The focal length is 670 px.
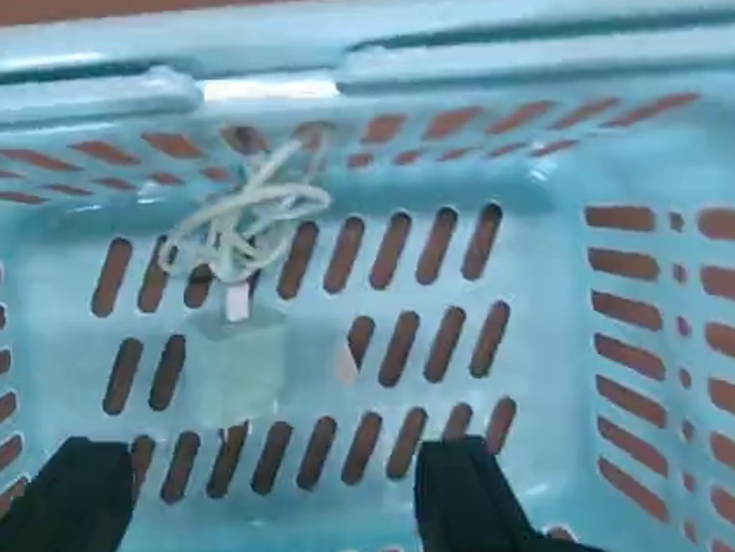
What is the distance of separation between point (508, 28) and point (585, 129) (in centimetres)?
10.0

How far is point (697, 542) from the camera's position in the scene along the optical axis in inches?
10.19

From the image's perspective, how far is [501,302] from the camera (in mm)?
330

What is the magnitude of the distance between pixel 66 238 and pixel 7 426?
86mm

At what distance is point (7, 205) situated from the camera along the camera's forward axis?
267mm

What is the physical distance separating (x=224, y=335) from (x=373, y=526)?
126mm

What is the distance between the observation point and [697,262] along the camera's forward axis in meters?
0.239

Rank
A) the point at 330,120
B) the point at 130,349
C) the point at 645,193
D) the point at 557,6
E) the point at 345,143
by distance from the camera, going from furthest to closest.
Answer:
the point at 130,349 → the point at 645,193 → the point at 345,143 → the point at 330,120 → the point at 557,6

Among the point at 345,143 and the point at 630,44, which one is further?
the point at 345,143

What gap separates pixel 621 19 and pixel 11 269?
0.866ft

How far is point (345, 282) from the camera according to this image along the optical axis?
321mm

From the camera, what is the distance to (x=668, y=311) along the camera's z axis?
0.260 metres

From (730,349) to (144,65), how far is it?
20.4 centimetres

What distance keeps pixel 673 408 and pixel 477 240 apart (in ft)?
0.364

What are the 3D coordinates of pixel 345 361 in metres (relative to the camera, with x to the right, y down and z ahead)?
(-0.011, 0.041, 0.325)

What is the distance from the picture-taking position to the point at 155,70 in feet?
0.443

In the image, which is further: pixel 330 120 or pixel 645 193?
pixel 645 193

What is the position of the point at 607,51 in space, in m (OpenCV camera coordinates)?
(0.050, -0.047, 0.141)

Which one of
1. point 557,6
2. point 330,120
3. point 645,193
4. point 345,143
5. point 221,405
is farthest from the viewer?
point 221,405

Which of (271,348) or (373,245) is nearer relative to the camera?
(271,348)

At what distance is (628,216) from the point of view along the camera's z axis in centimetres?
27.5

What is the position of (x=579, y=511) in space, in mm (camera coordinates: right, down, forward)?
(99, 110, 328)

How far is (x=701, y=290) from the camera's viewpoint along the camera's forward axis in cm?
24.0
